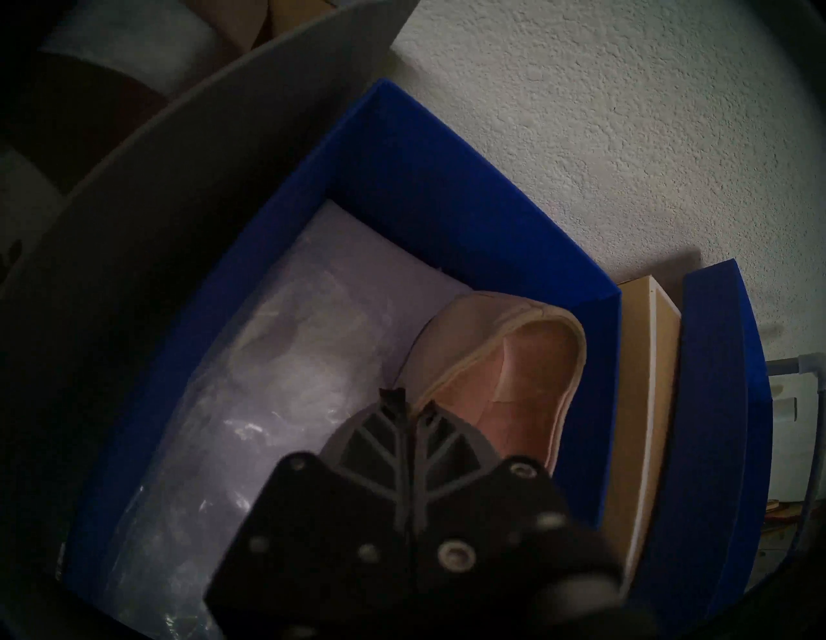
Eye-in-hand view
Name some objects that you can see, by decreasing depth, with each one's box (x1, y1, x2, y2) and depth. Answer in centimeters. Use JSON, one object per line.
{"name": "clear plastic bag", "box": [98, 202, 469, 640], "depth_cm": 17.7}
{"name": "brown cardboard box", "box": [601, 276, 680, 589], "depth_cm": 14.8}

